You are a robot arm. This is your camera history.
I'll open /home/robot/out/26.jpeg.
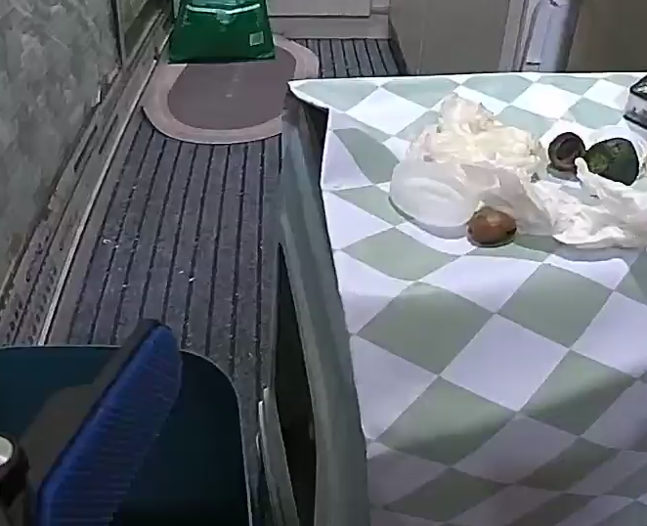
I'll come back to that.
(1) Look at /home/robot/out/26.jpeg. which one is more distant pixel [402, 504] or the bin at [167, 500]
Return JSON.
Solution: {"result": "bin at [167, 500]"}
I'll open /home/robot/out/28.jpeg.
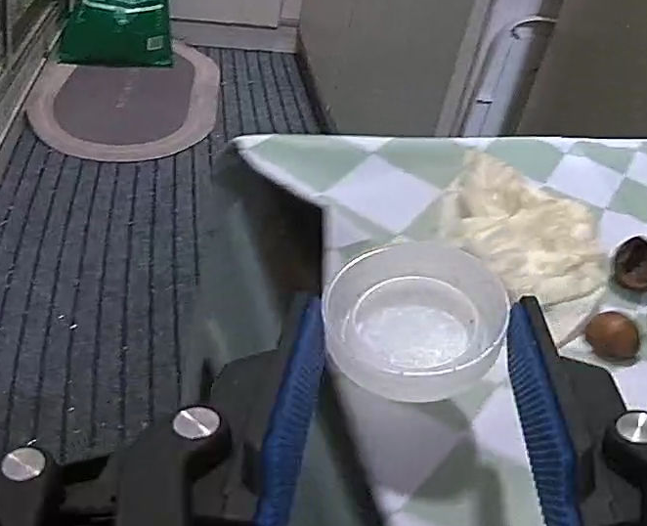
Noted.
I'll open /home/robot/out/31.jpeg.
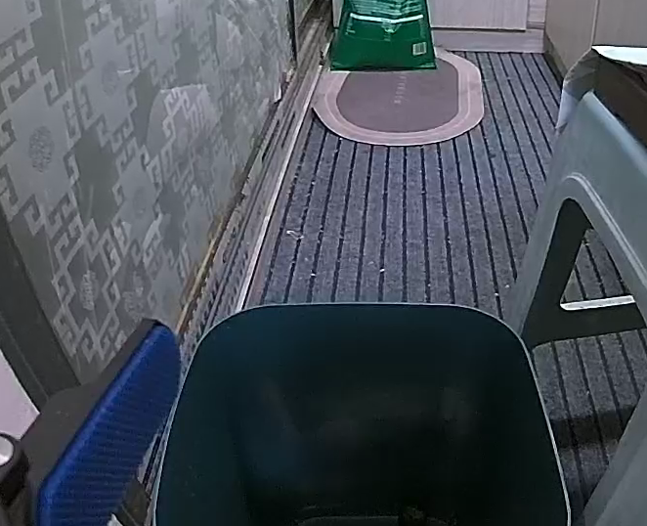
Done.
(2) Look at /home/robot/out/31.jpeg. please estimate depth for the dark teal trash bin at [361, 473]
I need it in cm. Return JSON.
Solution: {"result_cm": 53.3}
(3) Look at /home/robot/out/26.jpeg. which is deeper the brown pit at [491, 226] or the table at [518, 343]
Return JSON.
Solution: {"result": "brown pit"}
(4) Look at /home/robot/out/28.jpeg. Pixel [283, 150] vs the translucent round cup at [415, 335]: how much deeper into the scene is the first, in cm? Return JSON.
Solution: {"result_cm": 9.3}
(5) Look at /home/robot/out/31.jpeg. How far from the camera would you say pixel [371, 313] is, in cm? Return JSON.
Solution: {"result_cm": 42.5}
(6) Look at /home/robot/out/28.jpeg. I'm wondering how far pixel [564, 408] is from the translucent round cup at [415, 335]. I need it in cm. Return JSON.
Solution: {"result_cm": 4.3}
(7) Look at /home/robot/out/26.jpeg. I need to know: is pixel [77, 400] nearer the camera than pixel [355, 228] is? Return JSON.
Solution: {"result": true}
